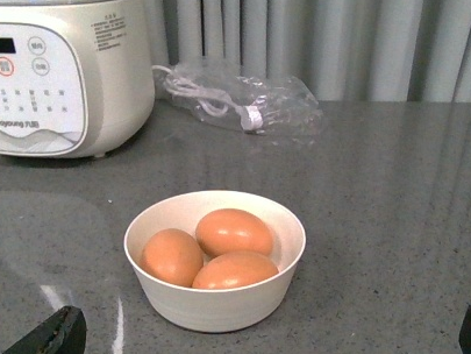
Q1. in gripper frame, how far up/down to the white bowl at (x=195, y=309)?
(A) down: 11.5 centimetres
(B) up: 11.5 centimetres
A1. A

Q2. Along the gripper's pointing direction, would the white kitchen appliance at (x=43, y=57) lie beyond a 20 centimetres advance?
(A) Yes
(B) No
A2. A

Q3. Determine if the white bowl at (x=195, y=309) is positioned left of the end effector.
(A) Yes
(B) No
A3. A

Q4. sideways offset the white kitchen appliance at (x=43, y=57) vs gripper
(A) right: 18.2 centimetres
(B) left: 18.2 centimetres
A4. B

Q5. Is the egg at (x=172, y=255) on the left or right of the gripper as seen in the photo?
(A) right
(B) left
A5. B

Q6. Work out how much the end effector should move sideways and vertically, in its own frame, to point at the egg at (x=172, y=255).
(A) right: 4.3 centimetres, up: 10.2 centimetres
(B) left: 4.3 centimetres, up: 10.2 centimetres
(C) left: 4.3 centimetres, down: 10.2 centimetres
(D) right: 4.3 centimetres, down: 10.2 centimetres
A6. C

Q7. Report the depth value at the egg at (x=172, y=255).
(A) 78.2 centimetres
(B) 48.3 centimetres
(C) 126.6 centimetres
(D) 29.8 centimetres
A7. D

